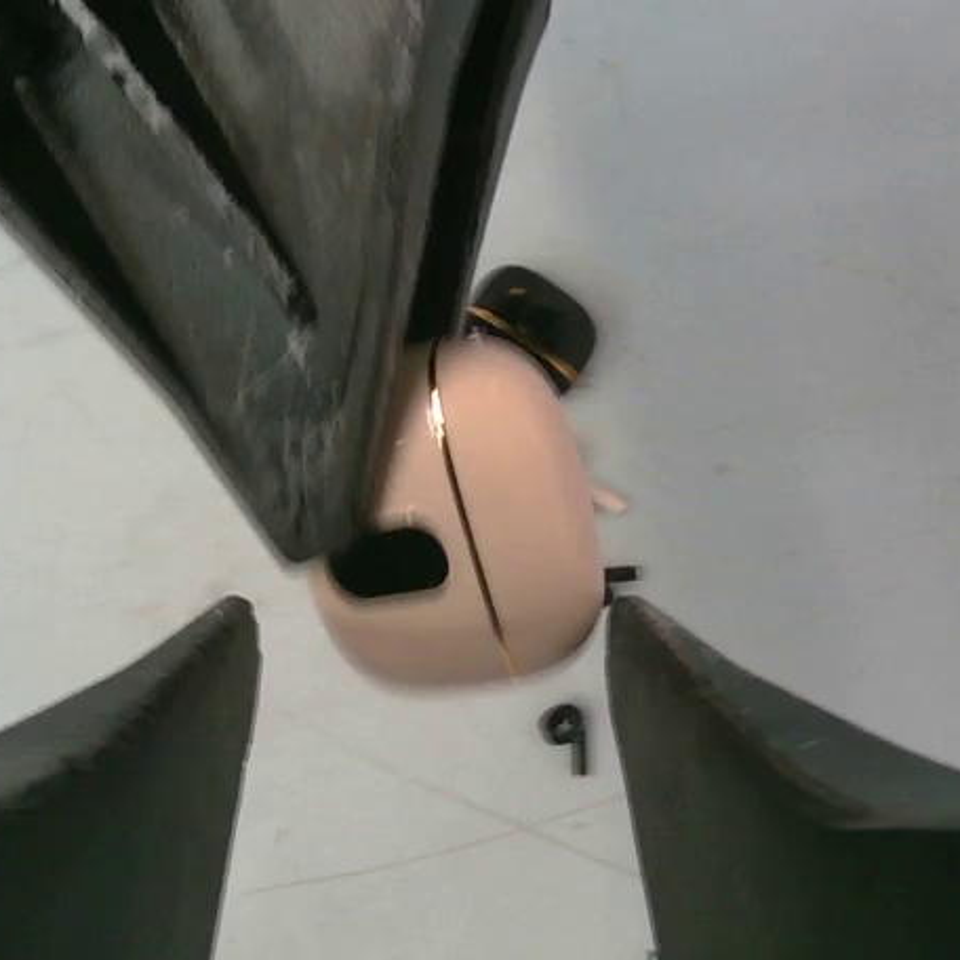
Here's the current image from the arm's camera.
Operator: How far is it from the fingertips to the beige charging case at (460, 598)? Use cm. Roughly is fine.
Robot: 2
